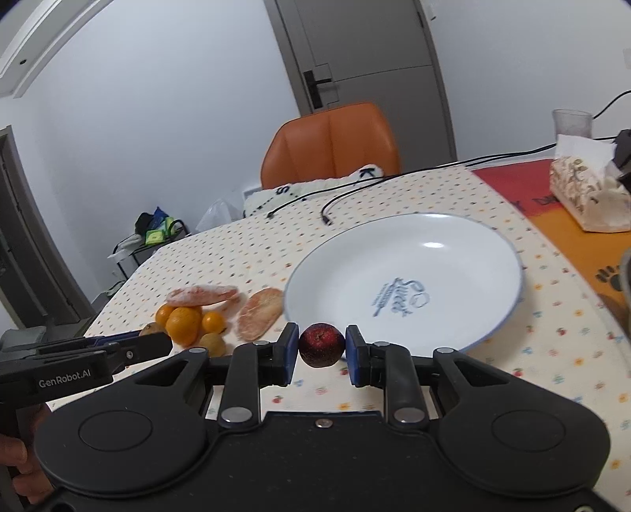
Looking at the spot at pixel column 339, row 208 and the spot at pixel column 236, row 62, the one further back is the spot at pixel column 236, row 62.
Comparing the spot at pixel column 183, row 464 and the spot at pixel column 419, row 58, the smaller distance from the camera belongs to the spot at pixel column 183, row 464.
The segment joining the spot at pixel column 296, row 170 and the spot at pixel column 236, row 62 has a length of 41.7 in.
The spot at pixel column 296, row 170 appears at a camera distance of 37.7 in.
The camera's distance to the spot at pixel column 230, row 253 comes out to 18.6 in.
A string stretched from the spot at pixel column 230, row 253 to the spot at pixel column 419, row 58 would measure 64.0 in.
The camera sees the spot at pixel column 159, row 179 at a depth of 69.1 in.
